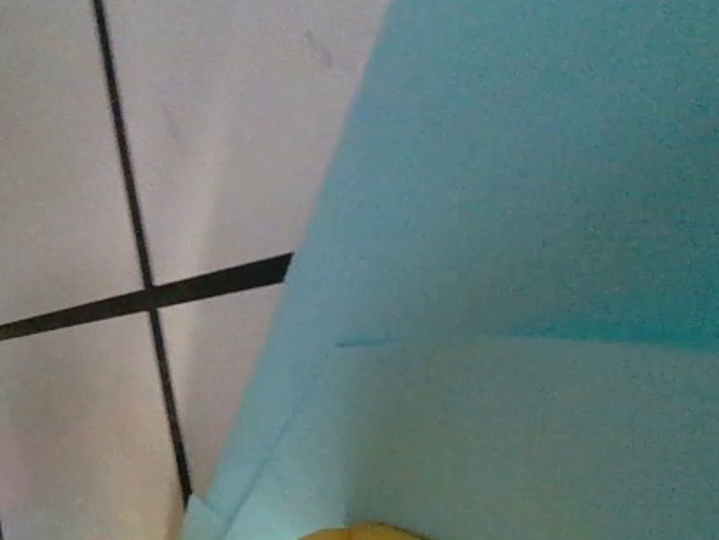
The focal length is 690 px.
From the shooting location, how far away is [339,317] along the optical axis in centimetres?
9.1

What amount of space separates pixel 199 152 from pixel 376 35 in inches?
1.50

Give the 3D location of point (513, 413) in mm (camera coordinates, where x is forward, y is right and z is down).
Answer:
(73, 16, 15)

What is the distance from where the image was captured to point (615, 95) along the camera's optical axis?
65 mm

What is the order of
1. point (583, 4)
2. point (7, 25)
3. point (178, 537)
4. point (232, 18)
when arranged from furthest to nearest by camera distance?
point (7, 25)
point (178, 537)
point (232, 18)
point (583, 4)

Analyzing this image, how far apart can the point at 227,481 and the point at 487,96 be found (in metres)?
0.073

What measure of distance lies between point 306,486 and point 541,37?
6.5cm

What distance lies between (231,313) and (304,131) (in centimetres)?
3.2

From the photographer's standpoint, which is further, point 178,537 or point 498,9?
point 178,537

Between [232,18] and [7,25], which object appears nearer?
[232,18]

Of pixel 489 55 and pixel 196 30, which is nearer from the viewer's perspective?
pixel 489 55

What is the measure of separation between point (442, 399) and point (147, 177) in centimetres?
6.9

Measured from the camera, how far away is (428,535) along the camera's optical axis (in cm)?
8.2

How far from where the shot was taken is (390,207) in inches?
3.29

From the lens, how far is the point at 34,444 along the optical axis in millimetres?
165

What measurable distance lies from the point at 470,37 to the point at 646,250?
2.9 cm

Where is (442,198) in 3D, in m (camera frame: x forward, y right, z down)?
(0.078, 0.009, -0.008)

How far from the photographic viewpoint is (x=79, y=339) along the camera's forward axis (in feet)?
0.469

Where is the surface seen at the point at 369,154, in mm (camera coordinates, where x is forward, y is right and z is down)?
(85, 1, -14)

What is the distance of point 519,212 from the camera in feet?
0.237

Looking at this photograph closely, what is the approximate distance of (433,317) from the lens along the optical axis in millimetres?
80

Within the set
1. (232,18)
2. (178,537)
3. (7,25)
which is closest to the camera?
(232,18)

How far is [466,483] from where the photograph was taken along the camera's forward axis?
3.07 inches
